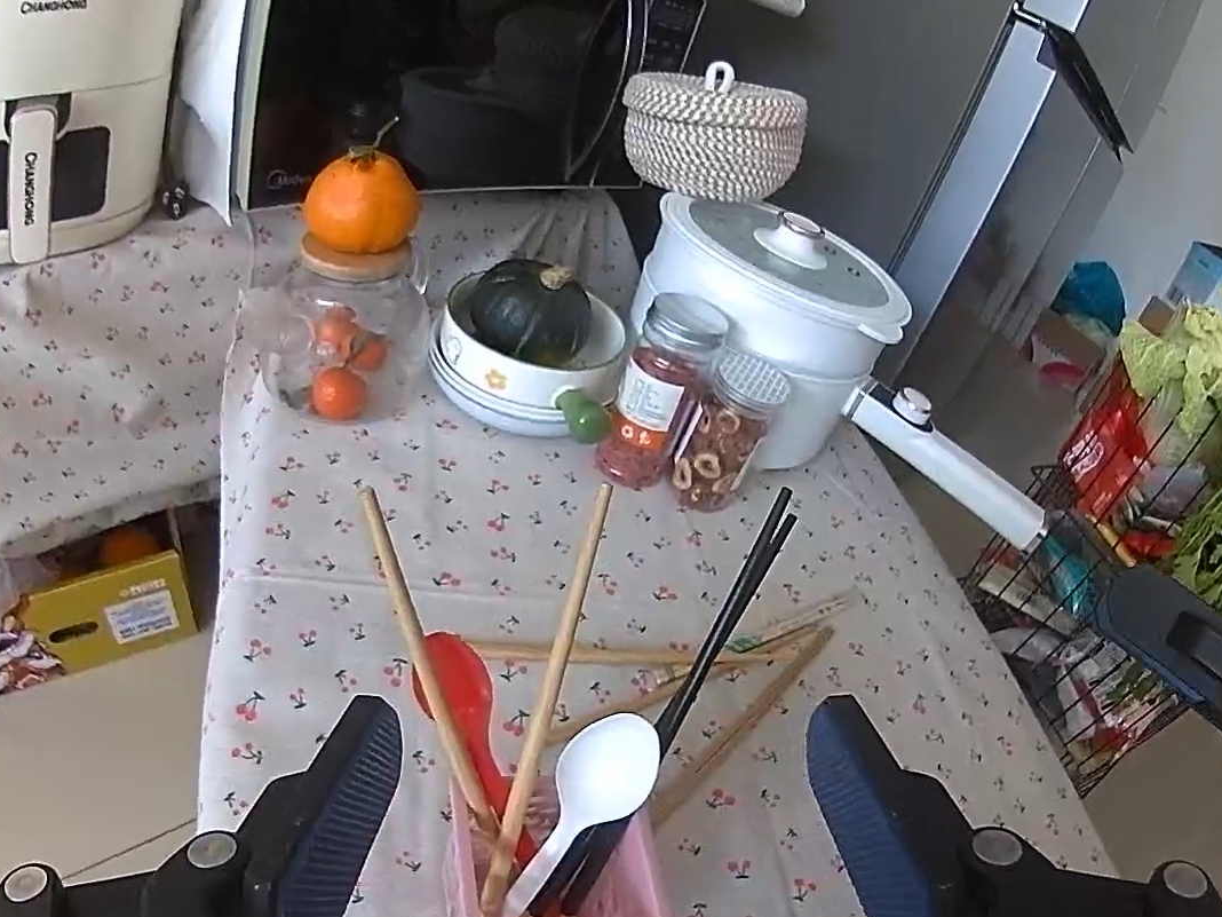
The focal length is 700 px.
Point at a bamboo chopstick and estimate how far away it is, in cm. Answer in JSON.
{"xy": [447, 736], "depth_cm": 23.5}
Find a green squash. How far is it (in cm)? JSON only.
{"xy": [524, 308], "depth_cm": 52.4}
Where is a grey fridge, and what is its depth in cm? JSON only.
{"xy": [988, 39], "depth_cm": 54.6}
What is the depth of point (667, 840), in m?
0.363
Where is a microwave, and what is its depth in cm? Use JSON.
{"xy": [492, 45], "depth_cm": 50.8}
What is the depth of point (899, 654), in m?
0.522
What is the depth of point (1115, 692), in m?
0.563
